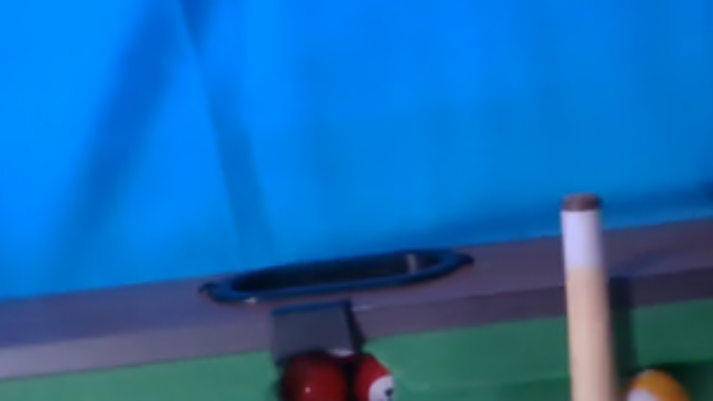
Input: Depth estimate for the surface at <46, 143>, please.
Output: It's 36.9 centimetres away.
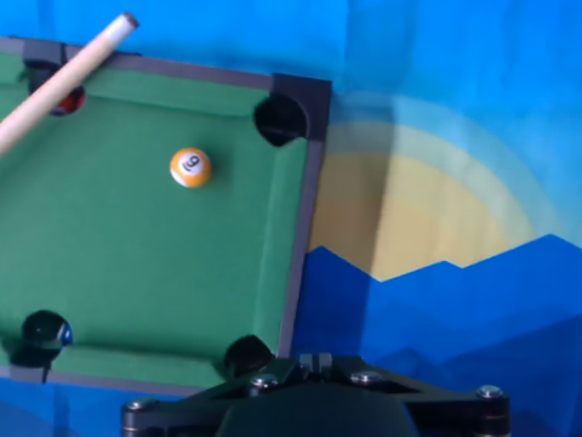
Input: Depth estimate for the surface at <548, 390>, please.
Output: It's 47.4 centimetres away.
